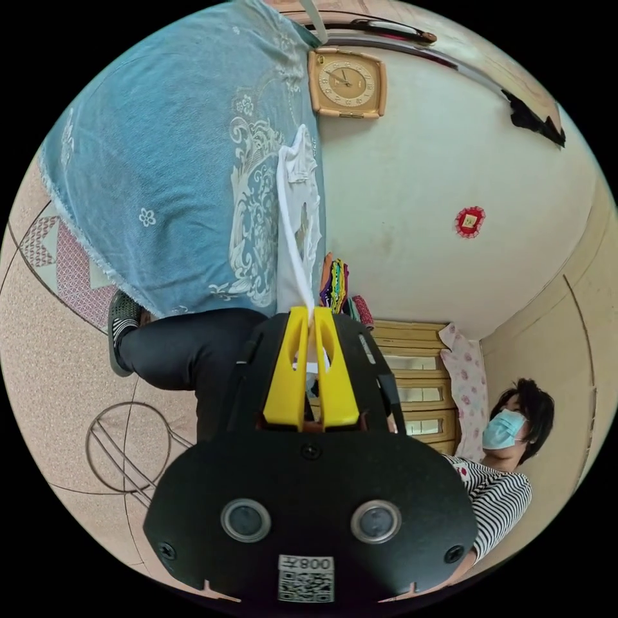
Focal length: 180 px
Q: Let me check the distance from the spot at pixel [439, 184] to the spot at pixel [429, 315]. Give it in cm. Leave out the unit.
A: 209.7
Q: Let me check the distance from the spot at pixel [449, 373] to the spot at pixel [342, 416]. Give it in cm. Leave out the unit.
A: 306.0
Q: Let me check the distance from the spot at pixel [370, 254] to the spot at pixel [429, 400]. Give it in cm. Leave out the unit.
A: 226.4
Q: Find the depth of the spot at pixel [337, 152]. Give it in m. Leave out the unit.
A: 1.002
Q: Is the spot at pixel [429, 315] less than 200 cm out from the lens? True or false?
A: false
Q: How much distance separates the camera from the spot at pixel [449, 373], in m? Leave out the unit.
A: 2.155
